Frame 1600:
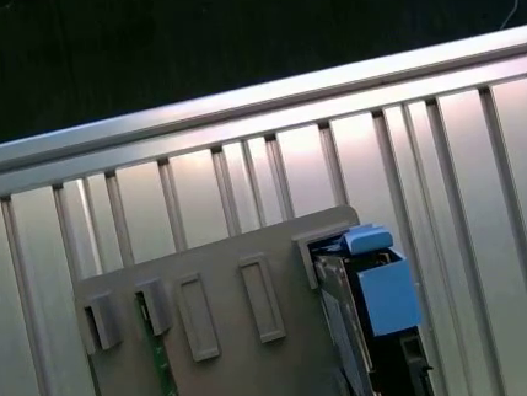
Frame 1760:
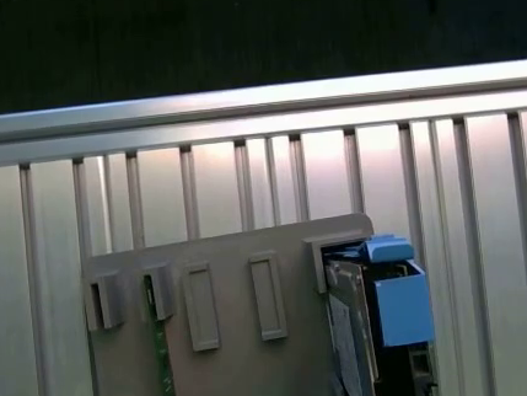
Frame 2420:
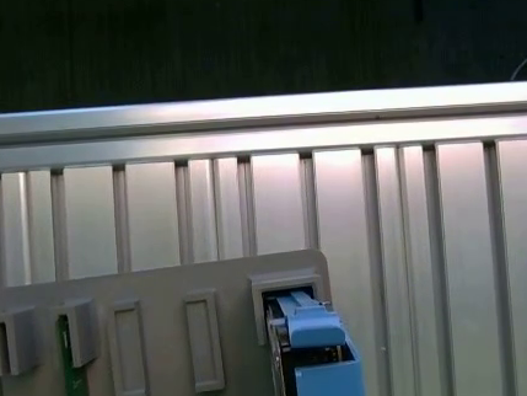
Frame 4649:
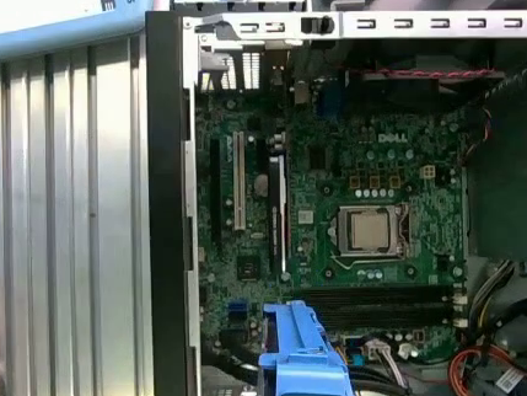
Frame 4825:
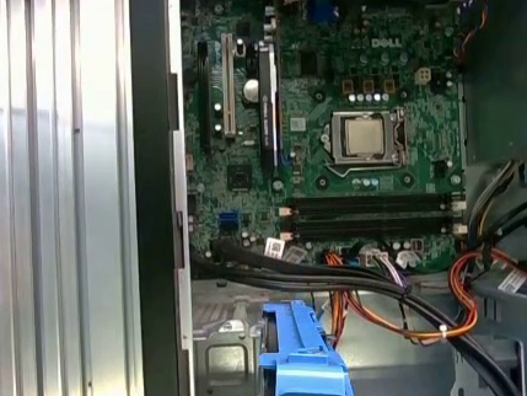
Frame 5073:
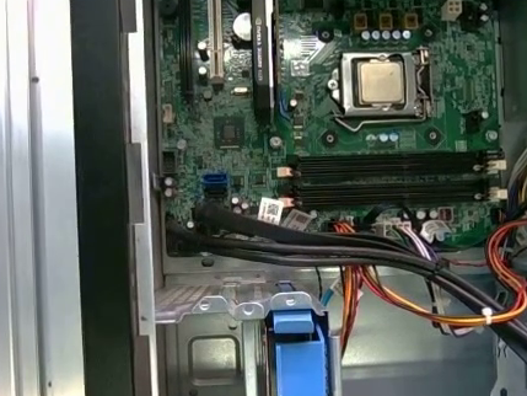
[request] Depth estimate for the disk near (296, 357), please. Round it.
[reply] 20 cm
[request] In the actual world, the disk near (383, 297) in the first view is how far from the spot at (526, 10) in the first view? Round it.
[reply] 127 cm
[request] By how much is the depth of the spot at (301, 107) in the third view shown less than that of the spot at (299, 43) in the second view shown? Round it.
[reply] 85 cm
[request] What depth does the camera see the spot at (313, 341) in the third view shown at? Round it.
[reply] 14 cm
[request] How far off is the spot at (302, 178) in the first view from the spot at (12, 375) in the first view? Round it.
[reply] 25 cm
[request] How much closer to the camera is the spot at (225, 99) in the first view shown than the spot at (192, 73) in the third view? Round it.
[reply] 78 cm
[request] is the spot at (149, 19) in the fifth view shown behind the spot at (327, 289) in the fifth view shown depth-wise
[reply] no
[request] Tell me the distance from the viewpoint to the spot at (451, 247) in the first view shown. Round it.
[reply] 34 cm
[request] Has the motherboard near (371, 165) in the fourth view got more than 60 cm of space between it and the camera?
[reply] no
